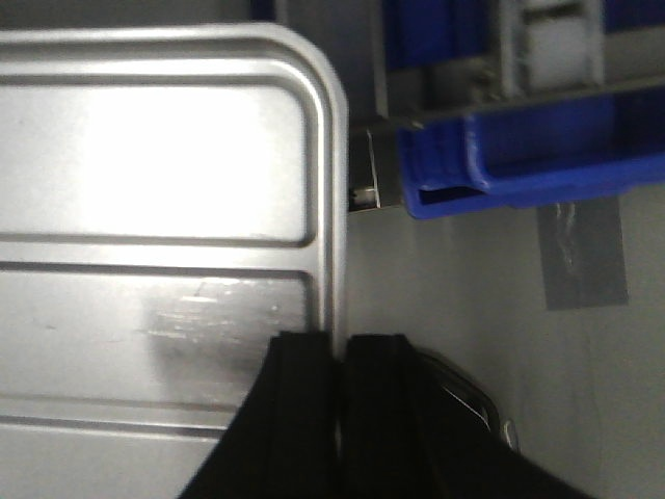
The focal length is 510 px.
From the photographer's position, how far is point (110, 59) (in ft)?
0.341

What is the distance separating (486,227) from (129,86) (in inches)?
34.77

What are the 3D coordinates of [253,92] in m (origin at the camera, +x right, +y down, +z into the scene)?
(-0.016, -0.028, 0.103)

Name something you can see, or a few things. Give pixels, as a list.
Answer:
- blue box (520, 191)

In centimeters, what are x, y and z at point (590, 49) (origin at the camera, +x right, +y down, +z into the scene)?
(10.9, -7.8, 21.9)

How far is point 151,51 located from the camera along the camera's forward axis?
102 mm

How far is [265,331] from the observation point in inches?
4.53

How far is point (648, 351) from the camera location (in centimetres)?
89.2

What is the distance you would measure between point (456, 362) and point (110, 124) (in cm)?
89.2

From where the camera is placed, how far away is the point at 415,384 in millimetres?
94

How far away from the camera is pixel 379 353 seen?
0.347 feet

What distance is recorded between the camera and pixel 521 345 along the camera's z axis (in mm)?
949

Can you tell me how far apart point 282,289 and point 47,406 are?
6.7cm

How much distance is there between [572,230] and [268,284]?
96.7cm

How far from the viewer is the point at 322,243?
11.1cm

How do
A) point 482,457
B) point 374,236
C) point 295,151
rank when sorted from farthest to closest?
point 374,236
point 295,151
point 482,457

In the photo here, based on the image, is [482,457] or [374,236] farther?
[374,236]

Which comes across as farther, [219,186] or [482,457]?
[219,186]
